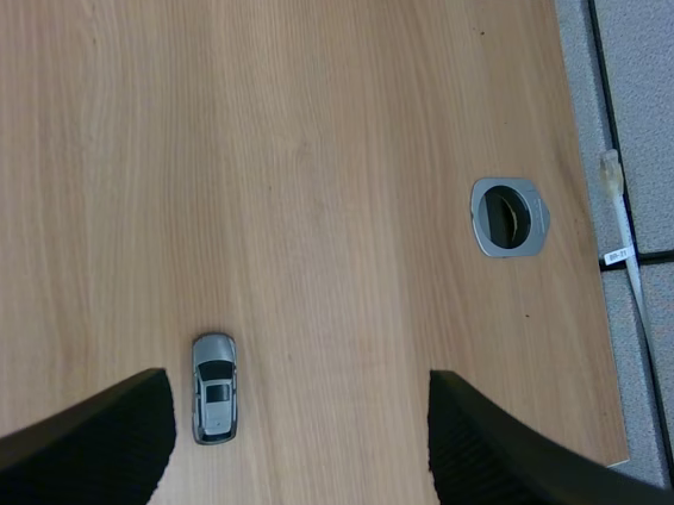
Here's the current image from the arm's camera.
If this photo were mirrored left to right, would the dull grey metal-looking grommet end up on the left half?
=> Yes.
Taking the top-left corner as the origin, which would have the minimum y pixel coordinate, the car or the dull grey metal-looking grommet?
=> The dull grey metal-looking grommet.
Moving the dull grey metal-looking grommet only sideways to close the gap with the car, does it go left or right?
=> Left.
If a curtain were drawn across the photo starting from the right edge, would the car be hidden before the centre is?
=> No.
